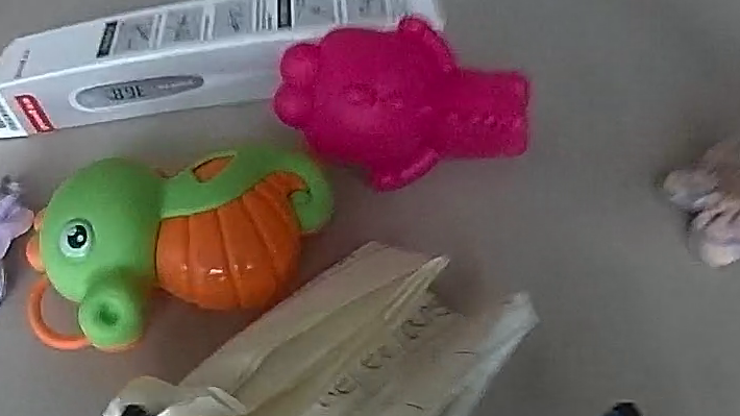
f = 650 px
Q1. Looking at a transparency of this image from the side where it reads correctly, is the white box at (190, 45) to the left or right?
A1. left

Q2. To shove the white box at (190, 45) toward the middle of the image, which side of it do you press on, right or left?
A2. left

